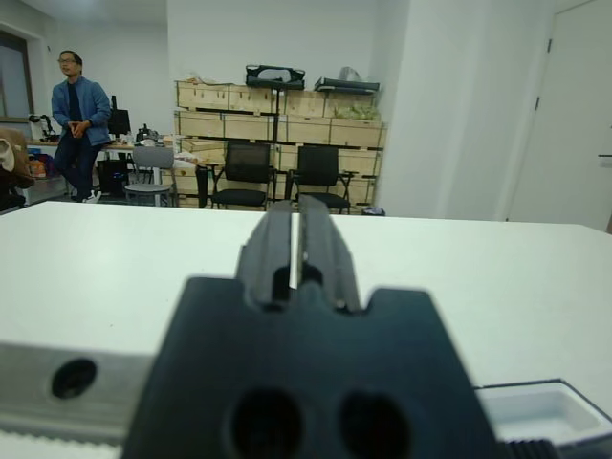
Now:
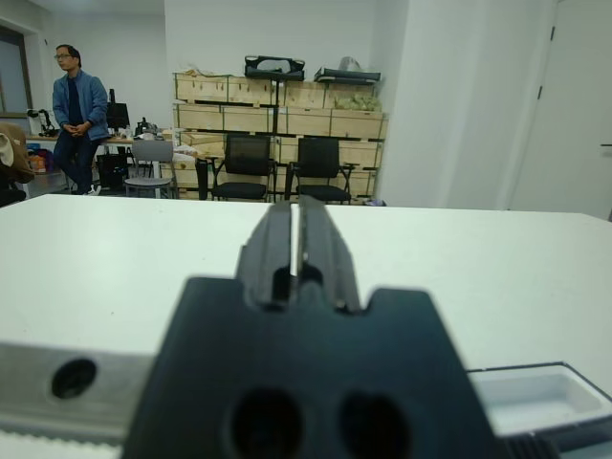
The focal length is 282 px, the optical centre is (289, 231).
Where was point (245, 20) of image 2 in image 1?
[246, 30]
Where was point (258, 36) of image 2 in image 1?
[259, 46]
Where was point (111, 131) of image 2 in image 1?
[112, 137]
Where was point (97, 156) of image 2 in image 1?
[97, 161]
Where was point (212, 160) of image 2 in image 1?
[212, 167]
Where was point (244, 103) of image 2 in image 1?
[244, 111]
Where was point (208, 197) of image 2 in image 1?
[208, 203]
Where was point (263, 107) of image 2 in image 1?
[263, 115]
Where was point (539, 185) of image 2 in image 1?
[537, 195]
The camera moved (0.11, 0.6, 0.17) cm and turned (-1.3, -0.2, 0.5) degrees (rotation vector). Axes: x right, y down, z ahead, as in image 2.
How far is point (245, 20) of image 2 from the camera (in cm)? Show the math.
Match in image 1: (246, 30)
Lens distortion: small
With the camera's turn undone = (246, 30) rotated by (1.3, 0.2, -0.5) degrees = (244, 21)
Parallax in x = 244 - 245 = -1 px, too small to triangulate
Depth by eye ≈ 243.7 cm
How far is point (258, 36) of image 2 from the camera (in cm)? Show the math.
Match in image 1: (259, 46)
Lens distortion: small
With the camera's turn undone = (259, 46) rotated by (1.3, 0.2, -0.5) degrees = (258, 37)
Parallax in y = 37 - 36 = 1 px, too small to triangulate
Depth by eye ≈ 247.9 cm
